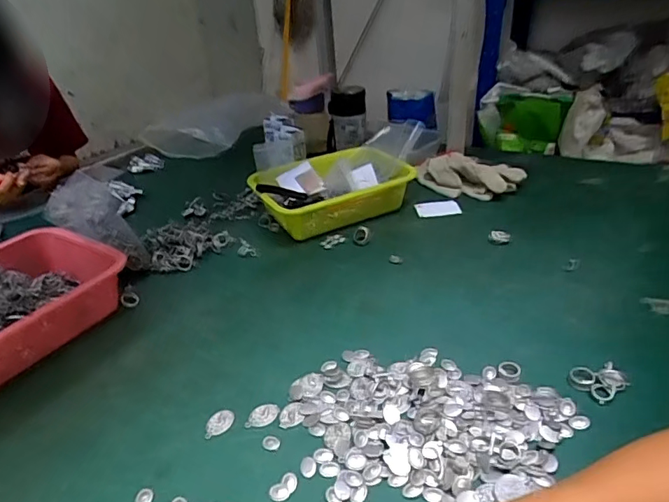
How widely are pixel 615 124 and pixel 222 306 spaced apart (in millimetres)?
1607

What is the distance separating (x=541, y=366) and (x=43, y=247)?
29.17 inches

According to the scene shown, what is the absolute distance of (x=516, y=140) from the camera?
1.827 m

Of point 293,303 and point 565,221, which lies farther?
point 565,221

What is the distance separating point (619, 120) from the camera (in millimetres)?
1691

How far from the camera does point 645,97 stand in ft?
5.656

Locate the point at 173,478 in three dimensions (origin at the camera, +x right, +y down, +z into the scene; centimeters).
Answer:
(-15.1, 21.3, 44.8)

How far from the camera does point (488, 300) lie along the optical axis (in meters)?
0.631

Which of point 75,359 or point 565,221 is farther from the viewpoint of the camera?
point 565,221

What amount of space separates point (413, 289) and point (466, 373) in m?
0.169

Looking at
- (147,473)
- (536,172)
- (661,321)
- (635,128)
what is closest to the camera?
(147,473)

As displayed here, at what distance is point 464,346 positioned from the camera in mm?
565

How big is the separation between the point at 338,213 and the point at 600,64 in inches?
58.29

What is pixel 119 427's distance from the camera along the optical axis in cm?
50.6

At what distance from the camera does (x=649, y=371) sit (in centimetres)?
50.1

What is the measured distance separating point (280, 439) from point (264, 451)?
0.065 ft

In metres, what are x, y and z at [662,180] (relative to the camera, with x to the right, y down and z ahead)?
(0.595, -0.129, 0.885)

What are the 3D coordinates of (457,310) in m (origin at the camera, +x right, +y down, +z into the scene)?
(0.158, 0.076, 0.624)

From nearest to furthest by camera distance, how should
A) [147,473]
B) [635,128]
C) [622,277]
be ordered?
[147,473] → [622,277] → [635,128]

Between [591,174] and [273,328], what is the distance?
0.700 metres

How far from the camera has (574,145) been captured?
5.359ft

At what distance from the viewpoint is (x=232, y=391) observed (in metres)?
0.535

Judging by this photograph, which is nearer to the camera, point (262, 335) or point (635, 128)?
point (262, 335)
